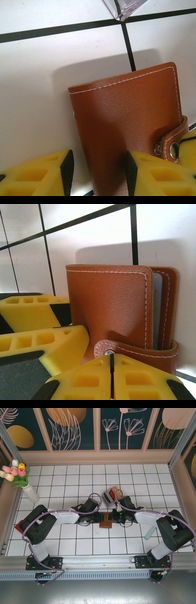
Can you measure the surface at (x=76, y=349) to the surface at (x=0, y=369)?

Approximately 1.7 in

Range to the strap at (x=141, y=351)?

Approximately 3.2 in

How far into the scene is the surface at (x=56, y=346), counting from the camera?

Approximately 3.7 in

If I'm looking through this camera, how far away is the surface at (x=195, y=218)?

Approximately 2.7 in

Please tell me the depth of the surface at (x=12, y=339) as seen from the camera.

Approximately 3.9 in

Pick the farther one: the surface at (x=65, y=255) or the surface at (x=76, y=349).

The surface at (x=65, y=255)

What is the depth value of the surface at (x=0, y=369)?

Approximately 3.2 in

